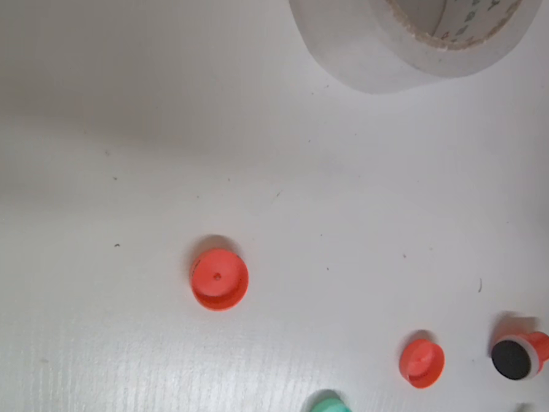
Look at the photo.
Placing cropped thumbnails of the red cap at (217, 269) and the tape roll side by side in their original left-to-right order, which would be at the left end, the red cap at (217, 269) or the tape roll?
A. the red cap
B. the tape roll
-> A.
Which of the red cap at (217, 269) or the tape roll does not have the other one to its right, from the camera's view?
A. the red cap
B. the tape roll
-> B.
